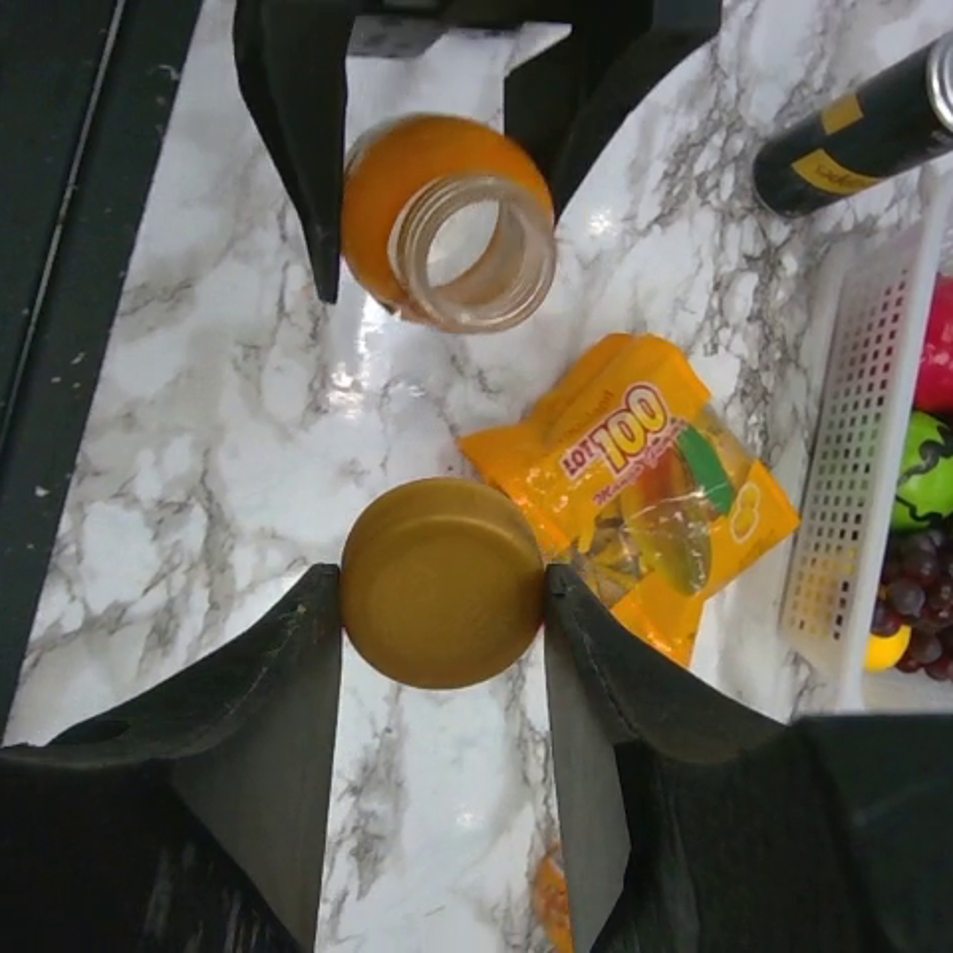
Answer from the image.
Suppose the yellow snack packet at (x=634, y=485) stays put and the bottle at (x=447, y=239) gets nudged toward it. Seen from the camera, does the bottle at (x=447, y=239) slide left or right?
right

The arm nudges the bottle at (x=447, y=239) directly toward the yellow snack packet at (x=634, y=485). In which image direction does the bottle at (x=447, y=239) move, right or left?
right

